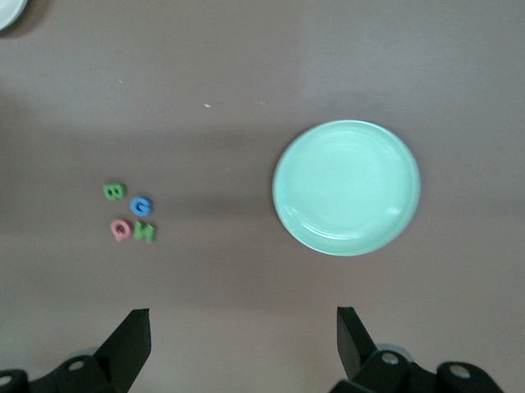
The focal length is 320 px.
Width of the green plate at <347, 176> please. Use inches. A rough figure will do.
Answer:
8
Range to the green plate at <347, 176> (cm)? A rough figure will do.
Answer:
46
